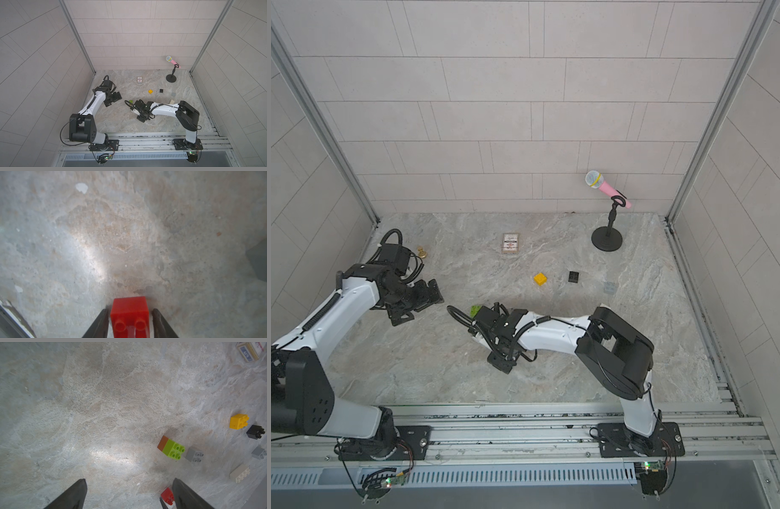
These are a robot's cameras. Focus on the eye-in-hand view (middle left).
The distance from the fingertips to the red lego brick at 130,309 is 0.022 meters.
